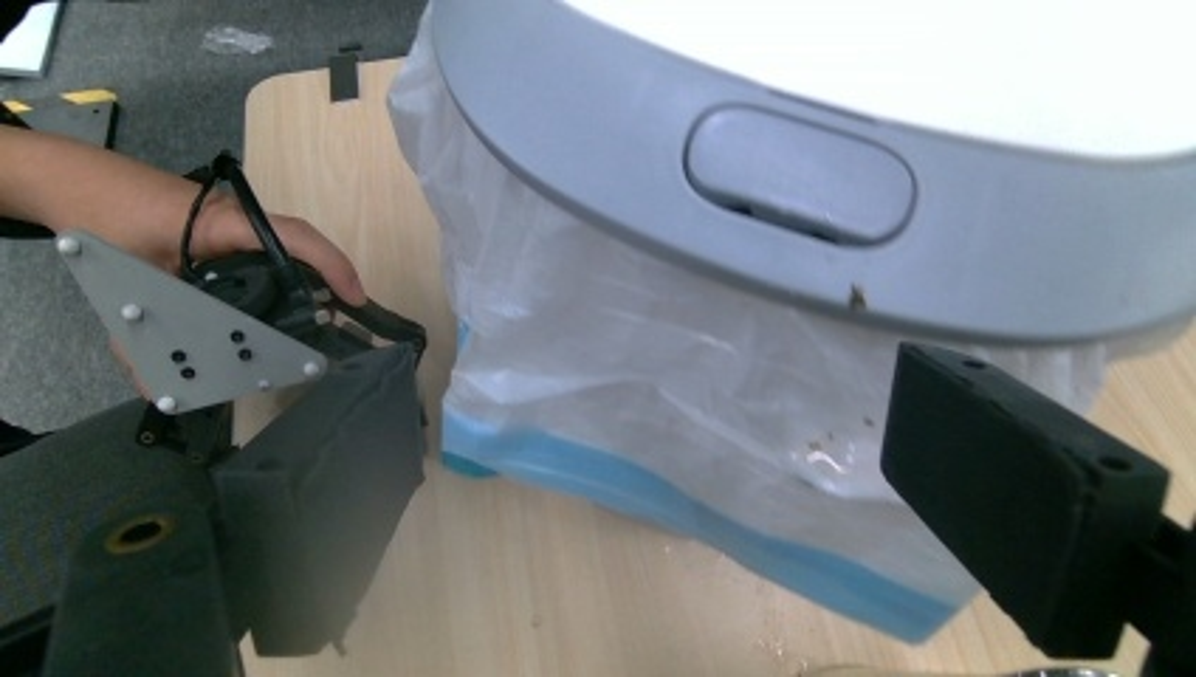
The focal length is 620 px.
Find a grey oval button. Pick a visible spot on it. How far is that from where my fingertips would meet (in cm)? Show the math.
Where the fingertips would meet: pixel (645, 373), depth ≈ 11.2 cm
Grey oval button: pixel (782, 170), depth ≈ 11.0 cm
Forward = object depth - fingertip depth = 11.0 - 11.2 = -0.2 cm
Right of the fingertips ≈ 2.4 cm
Down from the fingertips ≈ -3.6 cm
Distance = √(forward² + right² + down²) = √((-0.2)² + 2.4² + (-3.6)²) = 4.3 cm
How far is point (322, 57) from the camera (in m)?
1.37
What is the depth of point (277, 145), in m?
0.43
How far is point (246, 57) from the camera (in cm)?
136.7
